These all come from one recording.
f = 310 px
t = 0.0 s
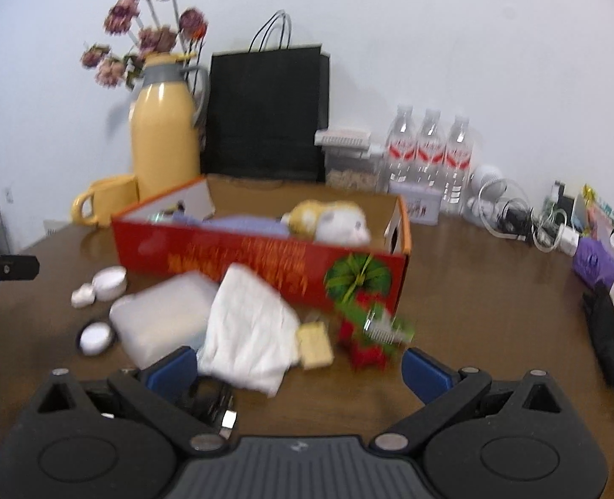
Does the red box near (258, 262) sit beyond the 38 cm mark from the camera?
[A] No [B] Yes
[A] No
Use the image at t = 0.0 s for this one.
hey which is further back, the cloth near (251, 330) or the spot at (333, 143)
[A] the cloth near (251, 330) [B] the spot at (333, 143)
[B] the spot at (333, 143)
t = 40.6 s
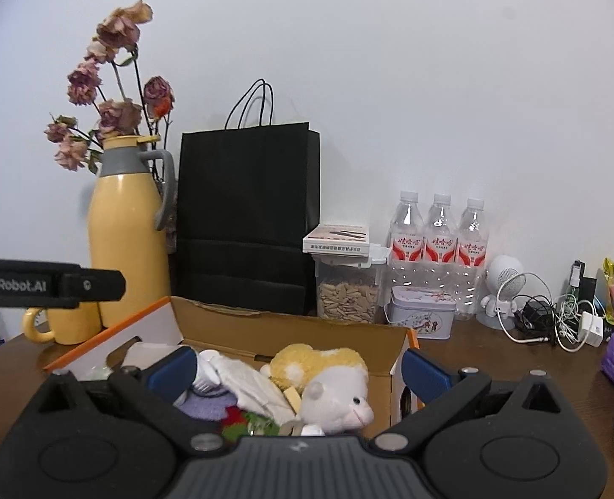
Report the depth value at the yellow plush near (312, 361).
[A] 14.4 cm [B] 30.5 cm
[B] 30.5 cm
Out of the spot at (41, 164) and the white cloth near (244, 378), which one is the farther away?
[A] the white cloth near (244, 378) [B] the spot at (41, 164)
[B] the spot at (41, 164)
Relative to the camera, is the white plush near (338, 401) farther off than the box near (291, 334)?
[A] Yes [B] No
[B] No
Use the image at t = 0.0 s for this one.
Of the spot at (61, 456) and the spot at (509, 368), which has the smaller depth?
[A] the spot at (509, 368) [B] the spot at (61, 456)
[B] the spot at (61, 456)
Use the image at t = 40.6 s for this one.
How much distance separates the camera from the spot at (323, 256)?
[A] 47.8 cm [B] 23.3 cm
[A] 47.8 cm
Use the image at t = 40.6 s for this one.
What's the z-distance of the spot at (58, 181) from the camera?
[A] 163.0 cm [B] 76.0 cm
[B] 76.0 cm
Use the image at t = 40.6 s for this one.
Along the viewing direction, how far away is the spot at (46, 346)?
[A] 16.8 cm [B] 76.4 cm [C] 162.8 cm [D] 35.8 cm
[D] 35.8 cm
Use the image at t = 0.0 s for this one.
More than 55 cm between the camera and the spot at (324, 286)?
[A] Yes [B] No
[B] No
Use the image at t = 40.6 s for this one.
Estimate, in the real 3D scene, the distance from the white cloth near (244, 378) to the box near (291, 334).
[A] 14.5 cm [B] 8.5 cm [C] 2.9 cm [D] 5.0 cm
[A] 14.5 cm
